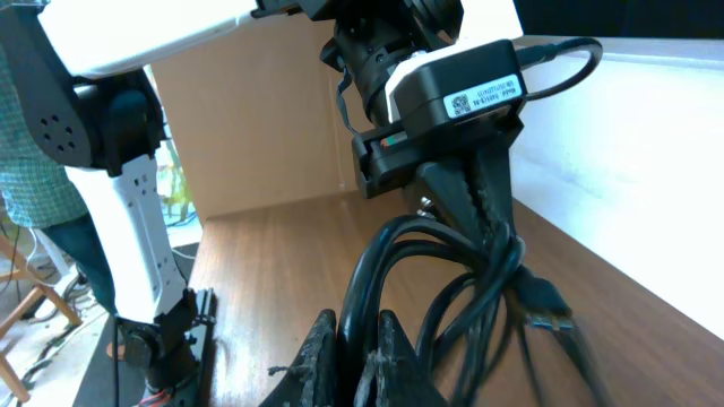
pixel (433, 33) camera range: 23.0 centimeters
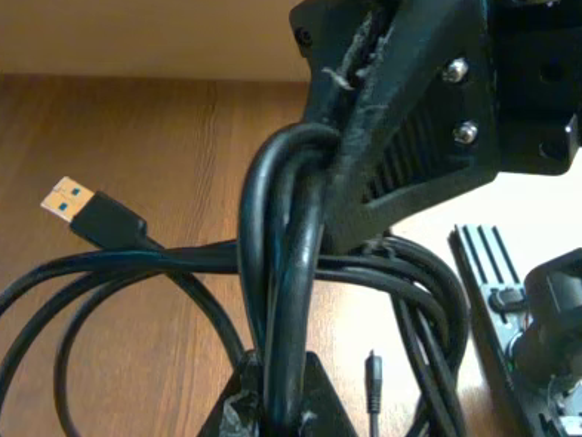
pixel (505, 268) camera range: 58.0 centimeters
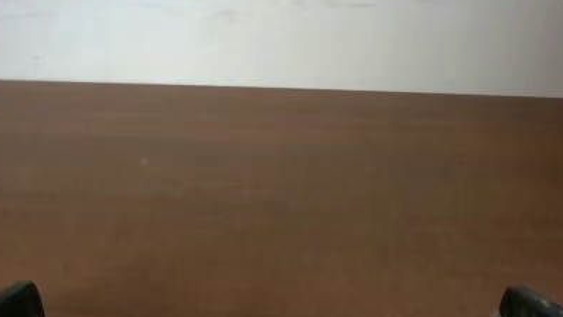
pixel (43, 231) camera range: 36.7 centimeters
